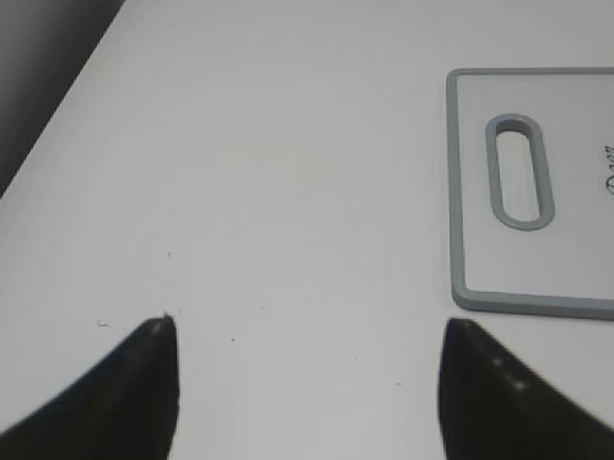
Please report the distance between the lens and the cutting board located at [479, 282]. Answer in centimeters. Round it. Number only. 39
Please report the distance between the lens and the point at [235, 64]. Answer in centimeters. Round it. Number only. 57
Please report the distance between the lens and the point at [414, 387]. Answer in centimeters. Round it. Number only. 35
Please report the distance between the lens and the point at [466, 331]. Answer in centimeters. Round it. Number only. 11
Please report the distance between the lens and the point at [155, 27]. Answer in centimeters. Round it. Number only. 62
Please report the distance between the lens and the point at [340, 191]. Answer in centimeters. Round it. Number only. 45
